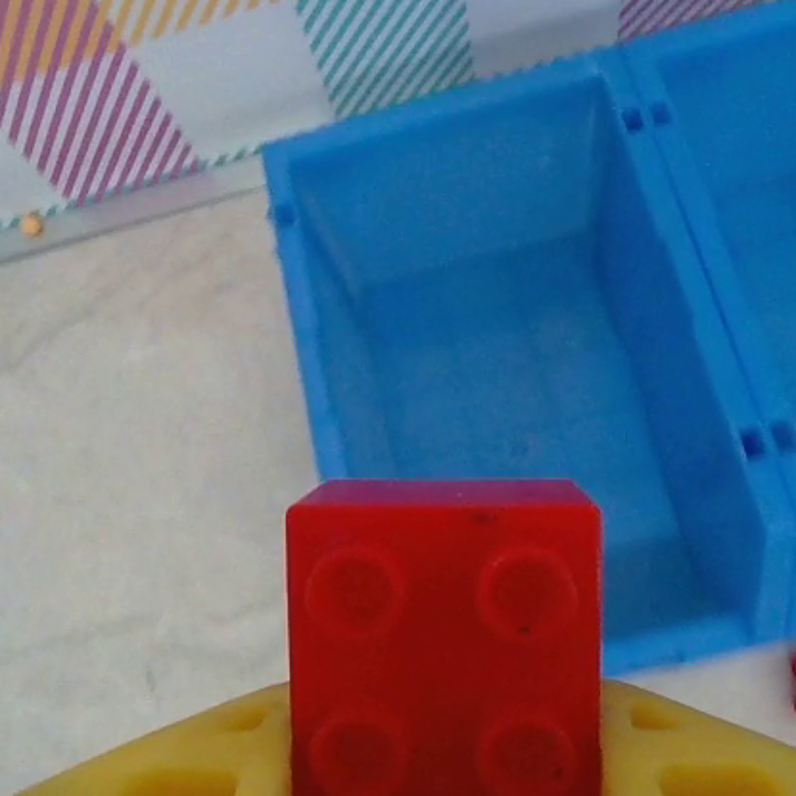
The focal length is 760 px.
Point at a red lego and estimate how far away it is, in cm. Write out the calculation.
Location: (444, 601)
Opposite edges: (290, 690), (599, 690)
Size in the image = 599 - 290 = 309 px
True size ≈ 3.0 cm
Distance from the camera = focal length * true size / size in the image = 760 * 3.0 / 309 = 7.4 cm
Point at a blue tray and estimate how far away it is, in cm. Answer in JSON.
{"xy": [722, 271], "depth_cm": 26.8}
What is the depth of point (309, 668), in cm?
7.3
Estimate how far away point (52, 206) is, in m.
0.466
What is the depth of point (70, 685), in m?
0.370
